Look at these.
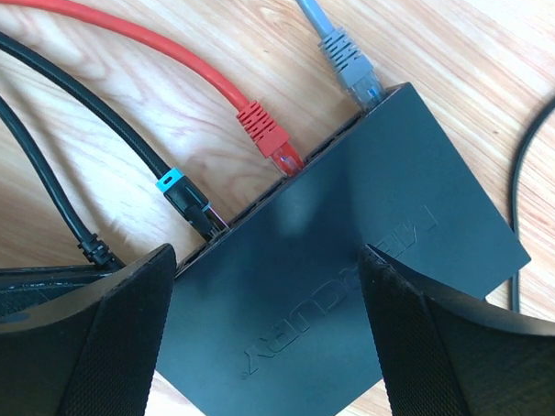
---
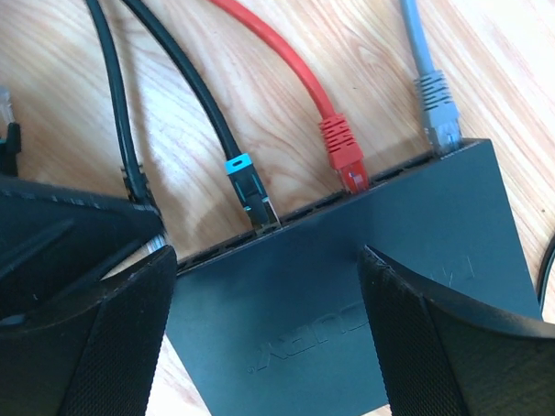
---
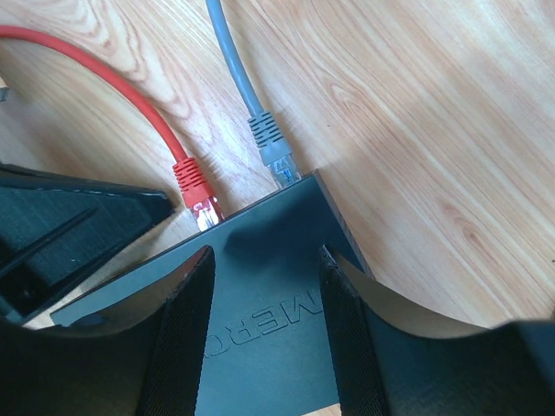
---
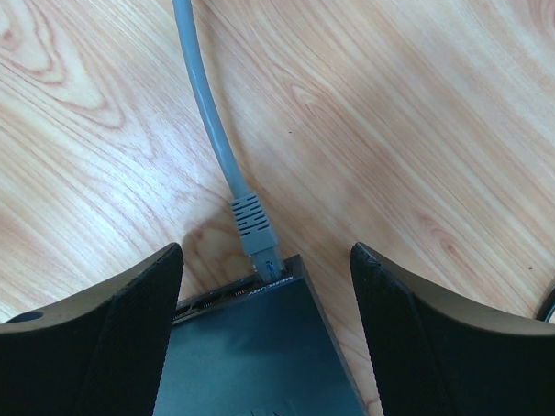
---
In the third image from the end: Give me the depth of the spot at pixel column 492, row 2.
The spot at pixel column 492, row 2 has a depth from the camera of 6.2 inches.
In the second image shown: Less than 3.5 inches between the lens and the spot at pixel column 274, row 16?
No
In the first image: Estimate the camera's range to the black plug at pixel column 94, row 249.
The black plug at pixel column 94, row 249 is at a depth of 5.8 inches.
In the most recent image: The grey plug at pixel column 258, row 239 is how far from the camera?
The estimated depth of the grey plug at pixel column 258, row 239 from the camera is 5.3 inches.
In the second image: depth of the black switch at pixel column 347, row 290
Looking through the camera, the black switch at pixel column 347, row 290 is about 6.1 inches away.
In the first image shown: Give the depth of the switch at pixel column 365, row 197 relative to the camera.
The switch at pixel column 365, row 197 is at a depth of 5.7 inches.
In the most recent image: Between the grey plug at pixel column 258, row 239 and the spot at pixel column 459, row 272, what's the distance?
The grey plug at pixel column 258, row 239 and the spot at pixel column 459, row 272 sit about 3.5 inches from each other.
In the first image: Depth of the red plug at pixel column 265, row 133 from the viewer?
Measured from the camera, the red plug at pixel column 265, row 133 is 5.7 inches away.
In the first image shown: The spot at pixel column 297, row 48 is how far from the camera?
The range from the camera to the spot at pixel column 297, row 48 is 6.1 inches.
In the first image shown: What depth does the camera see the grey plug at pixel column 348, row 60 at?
Looking through the camera, the grey plug at pixel column 348, row 60 is about 5.6 inches away.
